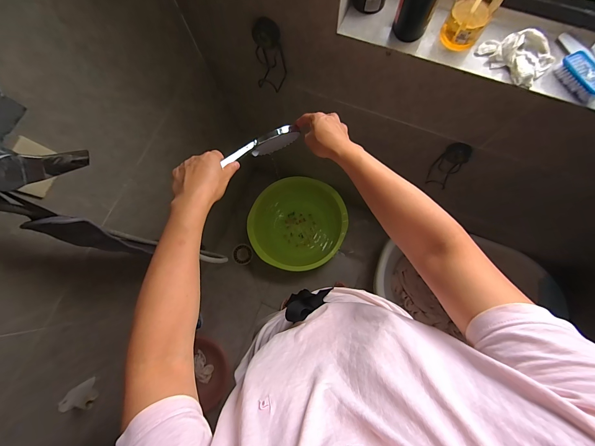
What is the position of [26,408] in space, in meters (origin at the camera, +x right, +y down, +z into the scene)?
(-0.656, 0.448, 0.655)

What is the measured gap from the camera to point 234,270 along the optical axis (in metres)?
1.371

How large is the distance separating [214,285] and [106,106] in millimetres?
949

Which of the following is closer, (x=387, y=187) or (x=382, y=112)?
(x=387, y=187)

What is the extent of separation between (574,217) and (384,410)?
108.3cm

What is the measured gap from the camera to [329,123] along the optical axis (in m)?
0.446

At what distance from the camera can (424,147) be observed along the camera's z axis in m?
0.762

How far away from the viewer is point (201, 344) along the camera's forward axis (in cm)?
127.5

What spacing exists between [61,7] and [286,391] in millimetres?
653

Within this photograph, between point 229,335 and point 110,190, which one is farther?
point 229,335

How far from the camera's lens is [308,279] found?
4.399 feet

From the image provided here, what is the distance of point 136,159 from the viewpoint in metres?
0.696

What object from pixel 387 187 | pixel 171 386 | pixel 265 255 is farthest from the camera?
pixel 265 255

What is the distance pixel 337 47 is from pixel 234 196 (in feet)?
3.204

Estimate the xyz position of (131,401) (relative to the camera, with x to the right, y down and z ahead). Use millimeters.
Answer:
(-155, 167, 253)

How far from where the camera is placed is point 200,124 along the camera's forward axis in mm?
889

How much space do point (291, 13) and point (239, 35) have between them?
168 mm

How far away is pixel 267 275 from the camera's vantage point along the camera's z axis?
1.373 metres

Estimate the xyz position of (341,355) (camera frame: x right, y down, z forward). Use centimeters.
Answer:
(5.1, 15.2, 31.1)

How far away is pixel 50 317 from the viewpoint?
0.621m

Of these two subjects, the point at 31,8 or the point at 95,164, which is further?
the point at 95,164

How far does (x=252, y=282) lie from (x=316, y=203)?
0.517m

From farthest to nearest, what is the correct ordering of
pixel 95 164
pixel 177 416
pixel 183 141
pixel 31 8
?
pixel 183 141
pixel 95 164
pixel 31 8
pixel 177 416
